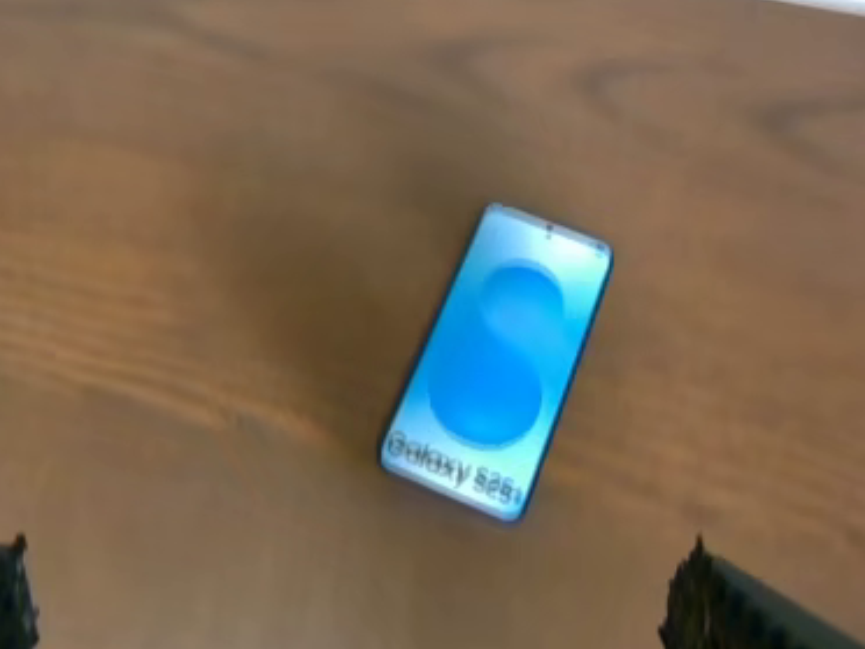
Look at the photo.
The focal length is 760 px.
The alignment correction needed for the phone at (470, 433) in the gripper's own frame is 54 mm right and 134 mm down.
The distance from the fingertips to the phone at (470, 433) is 276 mm.
